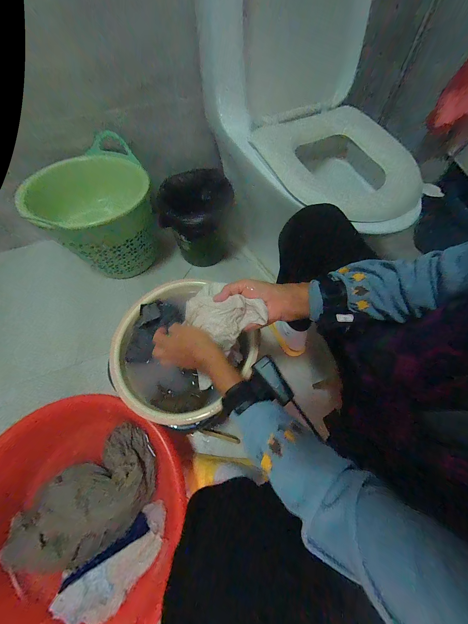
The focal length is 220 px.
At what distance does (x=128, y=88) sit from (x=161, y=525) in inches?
49.27

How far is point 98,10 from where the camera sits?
0.55m

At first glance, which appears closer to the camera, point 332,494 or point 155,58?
point 332,494

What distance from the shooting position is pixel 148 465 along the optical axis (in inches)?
23.66

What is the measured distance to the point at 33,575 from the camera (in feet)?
1.63

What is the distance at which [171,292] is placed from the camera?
578 millimetres

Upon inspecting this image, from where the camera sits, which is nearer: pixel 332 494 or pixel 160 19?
pixel 332 494

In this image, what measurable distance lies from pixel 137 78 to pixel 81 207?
17.49 inches

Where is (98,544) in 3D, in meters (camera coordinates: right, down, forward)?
(-0.311, 0.535, 0.506)

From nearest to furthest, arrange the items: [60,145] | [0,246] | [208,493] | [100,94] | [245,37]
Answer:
[208,493], [245,37], [100,94], [60,145], [0,246]

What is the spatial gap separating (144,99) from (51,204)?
1.554 feet

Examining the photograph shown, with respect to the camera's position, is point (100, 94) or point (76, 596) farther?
point (100, 94)

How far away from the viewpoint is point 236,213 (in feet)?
2.89

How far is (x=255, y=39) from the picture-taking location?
47.9 centimetres

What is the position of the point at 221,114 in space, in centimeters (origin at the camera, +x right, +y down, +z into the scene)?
(-3.6, -58.1, 64.7)

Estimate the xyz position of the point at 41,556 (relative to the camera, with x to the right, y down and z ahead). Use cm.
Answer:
(-43.7, 55.4, 49.7)

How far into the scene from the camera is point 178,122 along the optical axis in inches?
29.12

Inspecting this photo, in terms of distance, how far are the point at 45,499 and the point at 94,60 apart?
1.18 metres

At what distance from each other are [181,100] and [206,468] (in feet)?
3.51

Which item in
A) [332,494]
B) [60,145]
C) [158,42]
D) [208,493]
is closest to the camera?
[332,494]

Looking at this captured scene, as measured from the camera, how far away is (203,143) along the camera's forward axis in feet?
2.53

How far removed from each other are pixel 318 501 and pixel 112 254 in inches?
32.51

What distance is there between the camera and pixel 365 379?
32.8 centimetres
